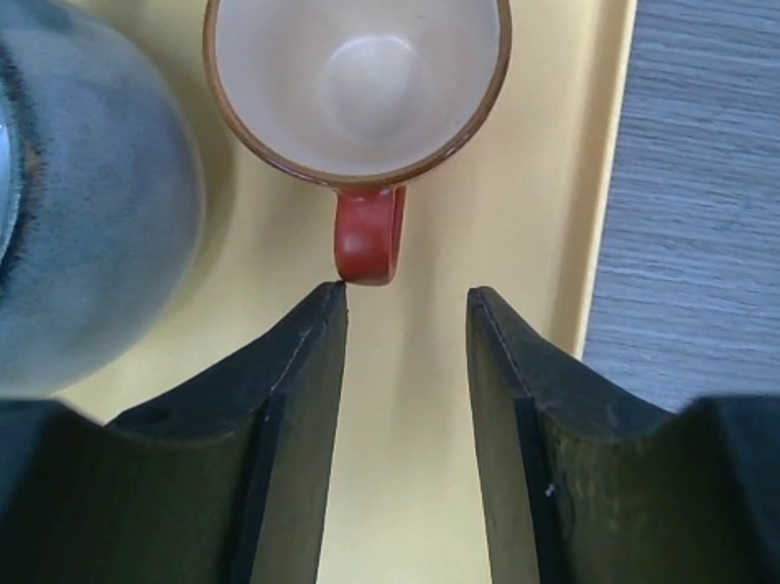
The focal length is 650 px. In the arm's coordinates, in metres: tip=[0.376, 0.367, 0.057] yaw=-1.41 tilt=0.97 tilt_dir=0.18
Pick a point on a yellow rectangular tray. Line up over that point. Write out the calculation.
Yellow rectangular tray: at (555, 66)
Spot straight below the gripper: (410, 295)
Offset right in the image ≈ 0.042 m
Offset up in the image ≈ 0.065 m
Image right, in the arm's axes = (cos(yaw), sin(yaw)) = (cos(-1.41), sin(-1.41)) = (0.160, -0.987)
Image up, in the arm's axes = (-sin(yaw), cos(yaw)) = (0.987, 0.160)
Move = offset right × image right + offset up × image up = 0.042 × (0.160, -0.987) + 0.065 × (0.987, 0.160) = (0.071, -0.031) m
Target = tip + move = (0.376, 0.367) + (0.071, -0.031) = (0.447, 0.336) m
Distance to move = √(0.071² + (-0.031)²) = 0.077 m
Lined up already (within 0.02 m)? 0.077 ≥ 0.02, so no
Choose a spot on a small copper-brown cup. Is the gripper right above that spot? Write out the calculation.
Small copper-brown cup: at (357, 33)
Spot straight below the gripper: (410, 295)
Offset right in the image ≈ -0.010 m
Offset up in the image ≈ 0.059 m
Image right, in the arm's axes = (cos(yaw), sin(yaw)) = (cos(-1.41), sin(-1.41)) = (0.160, -0.987)
Image up, in the arm's axes = (-sin(yaw), cos(yaw)) = (0.987, 0.160)
Move = offset right × image right + offset up × image up = -0.010 × (0.160, -0.987) + 0.059 × (0.987, 0.160) = (0.057, 0.019) m
Target = tip + move = (0.376, 0.367) + (0.057, 0.019) = (0.433, 0.386) m
Distance to move = √(0.057² + 0.019²) = 0.060 m
Lined up (within 0.02 m)? 0.060 ≥ 0.02, so no
